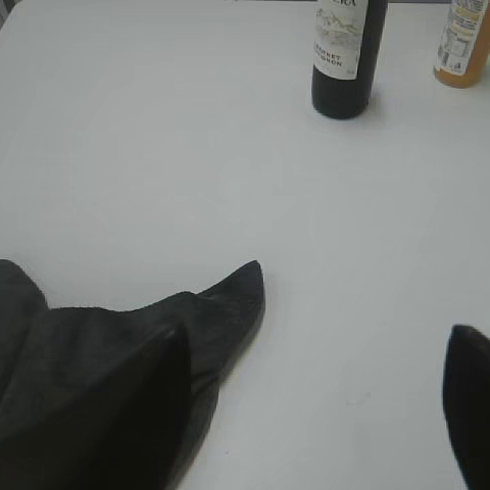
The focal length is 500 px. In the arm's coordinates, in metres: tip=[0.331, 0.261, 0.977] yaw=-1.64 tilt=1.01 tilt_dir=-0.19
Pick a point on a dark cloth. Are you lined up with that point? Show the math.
Dark cloth: pixel (97, 398)
Spot straight below the gripper: below the picture
Offset right in the picture: about -0.042 m
Offset up in the picture: about -0.018 m, ignoring height (the point only appears above the landing spot because of the viewpoint)
Picture right, in the arm's axes = (cos(yaw), sin(yaw)) = (cos(-1.64), sin(-1.64)) = (-0.069, -0.998)
Picture up, in the arm's axes = (-sin(yaw), cos(yaw)) = (0.998, -0.069)
Move = offset right * picture right + offset up * picture up = -0.042 * (-0.069, -0.998) + (-0.018) * (0.998, -0.069) = (-0.015, 0.043) m
New position = tip + move = (0.331, 0.261) + (-0.015, 0.043) = (0.316, 0.304) m
Distance to move = sqrt((-0.015)^2 + 0.043^2) = 0.046 m
Lined up (within 0.02 m)? 0.046 >= 0.02, so no
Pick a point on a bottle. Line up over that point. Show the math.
Bottle: pixel (349, 25)
Spot straight below the gripper: below the picture
Offset right in the picture: about 0.048 m
Offset up in the picture: about 0.317 m
Picture right, in the arm's axes = (cos(yaw), sin(yaw)) = (cos(-1.64), sin(-1.64)) = (-0.069, -0.998)
Picture up, in the arm's axes = (-sin(yaw), cos(yaw)) = (0.998, -0.069)
Move = offset right * picture right + offset up * picture up = 0.048 * (-0.069, -0.998) + 0.317 * (0.998, -0.069) = (0.313, -0.070) m
New position = tip + move = (0.331, 0.261) + (0.313, -0.070) = (0.644, 0.191) m
Distance to move = sqrt(0.313^2 + (-0.070)^2) = 0.321 m
Already lined up (within 0.02 m)? 0.321 >= 0.02, so no
